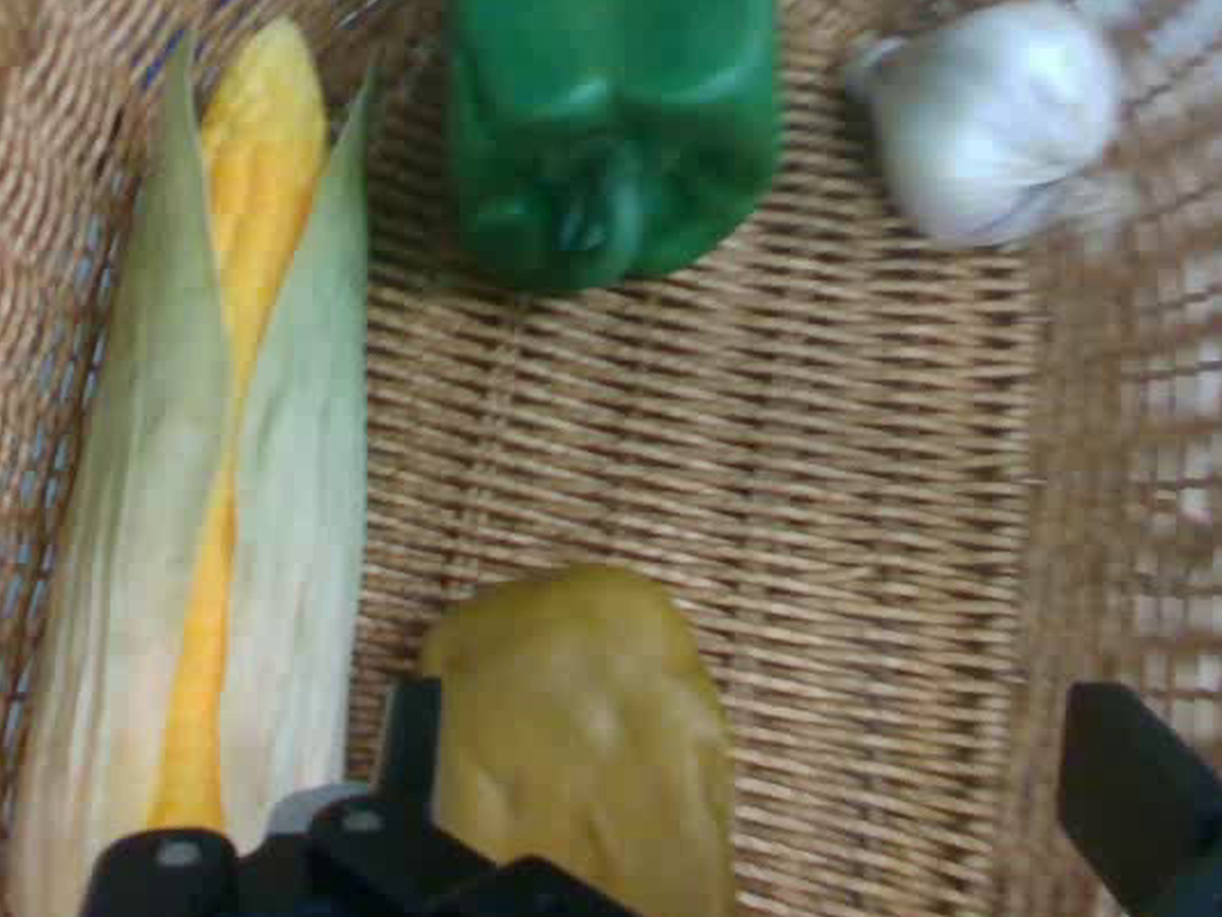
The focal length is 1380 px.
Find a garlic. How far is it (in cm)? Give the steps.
Pixel: (993, 116)
Endpoints: (963, 17), (1037, 227)
Size in pixels = √((1037 − 963)² + (227 − 17)²) = 223 px
Physical size ≈ 4.5 cm
Distance from the camera = focal length × physical size / size in pixels = 1380 × 4.5 / 223 = 27.8 cm
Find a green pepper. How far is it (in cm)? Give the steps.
Pixel: (612, 90)
Endpoints: (449, 108), (780, 98)
Size in pixels = √((780 − 449)² + (108 − 98)²) = 331 px
Physical size ≈ 5.6 cm
Distance from the camera = focal length × physical size / size in pixels = 1380 × 5.6 / 331 = 23.3 cm
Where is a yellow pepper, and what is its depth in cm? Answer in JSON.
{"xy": [582, 734], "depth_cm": 23.0}
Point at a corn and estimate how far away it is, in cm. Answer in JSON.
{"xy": [228, 518], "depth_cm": 23.2}
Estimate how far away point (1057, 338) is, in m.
0.291
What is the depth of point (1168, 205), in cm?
28.4
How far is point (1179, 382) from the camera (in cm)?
27.4
